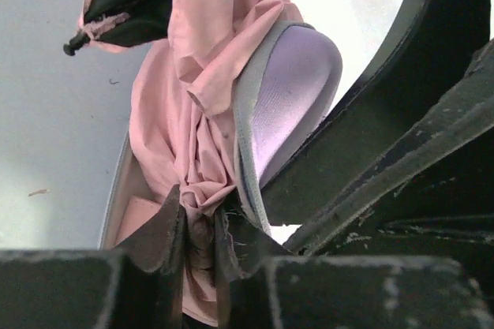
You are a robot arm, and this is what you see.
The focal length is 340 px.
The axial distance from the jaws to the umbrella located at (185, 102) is 0.4 inches.
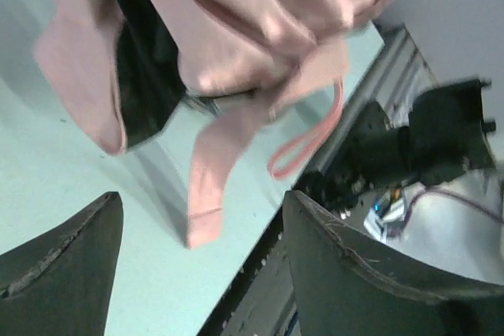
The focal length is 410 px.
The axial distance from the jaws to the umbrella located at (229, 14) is 2.5 inches.
